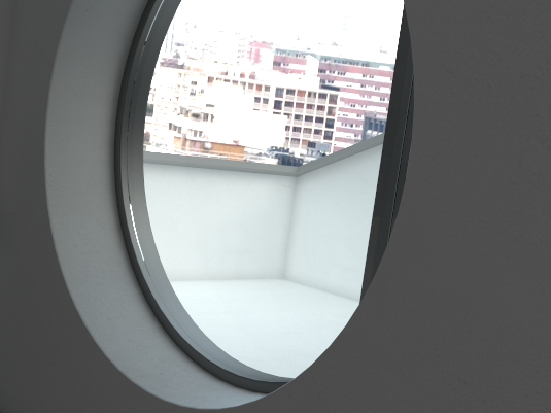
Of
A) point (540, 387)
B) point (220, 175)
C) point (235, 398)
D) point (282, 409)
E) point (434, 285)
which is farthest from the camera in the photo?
point (220, 175)

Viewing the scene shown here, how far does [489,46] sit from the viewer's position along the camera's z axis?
1.76 meters

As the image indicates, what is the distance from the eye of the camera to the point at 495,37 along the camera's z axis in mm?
1755

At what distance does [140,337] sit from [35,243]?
1.58 ft

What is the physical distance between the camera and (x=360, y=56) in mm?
31808

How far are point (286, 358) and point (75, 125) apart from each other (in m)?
17.7

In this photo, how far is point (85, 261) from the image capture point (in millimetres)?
2920

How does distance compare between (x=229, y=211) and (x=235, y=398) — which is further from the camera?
(x=229, y=211)

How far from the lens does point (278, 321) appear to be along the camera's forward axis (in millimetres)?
21051

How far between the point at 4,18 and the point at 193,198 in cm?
1853

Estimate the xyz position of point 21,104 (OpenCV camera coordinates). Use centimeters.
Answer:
(-84, -34, 306)

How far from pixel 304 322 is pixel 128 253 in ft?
60.2

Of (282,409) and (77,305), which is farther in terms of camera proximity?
(77,305)

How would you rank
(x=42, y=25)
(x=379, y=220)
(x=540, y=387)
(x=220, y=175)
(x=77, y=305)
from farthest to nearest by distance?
(x=220, y=175) → (x=379, y=220) → (x=42, y=25) → (x=77, y=305) → (x=540, y=387)

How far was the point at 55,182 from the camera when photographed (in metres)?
2.95

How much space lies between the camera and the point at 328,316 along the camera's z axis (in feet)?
70.3

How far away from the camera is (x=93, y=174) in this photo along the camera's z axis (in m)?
3.06

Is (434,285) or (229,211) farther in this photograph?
(229,211)

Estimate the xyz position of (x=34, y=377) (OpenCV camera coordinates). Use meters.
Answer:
(-0.77, 0.54, 2.93)

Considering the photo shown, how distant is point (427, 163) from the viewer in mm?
1859

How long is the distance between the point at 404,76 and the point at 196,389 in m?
17.4

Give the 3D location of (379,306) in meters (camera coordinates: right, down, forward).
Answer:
(0.22, 0.21, 1.93)

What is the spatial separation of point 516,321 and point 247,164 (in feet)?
66.7
